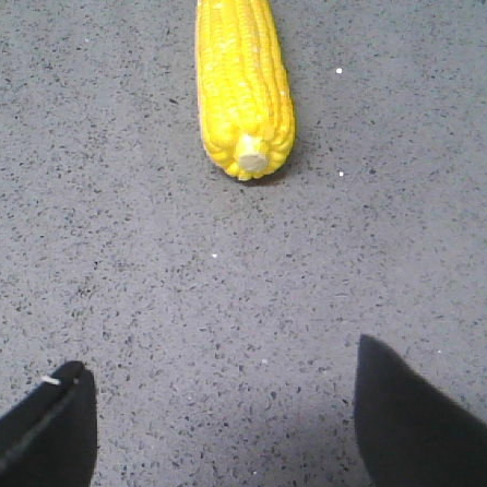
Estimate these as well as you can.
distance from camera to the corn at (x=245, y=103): 26.8cm.
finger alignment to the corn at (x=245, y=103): 0.9cm to the right and 4.5cm up.
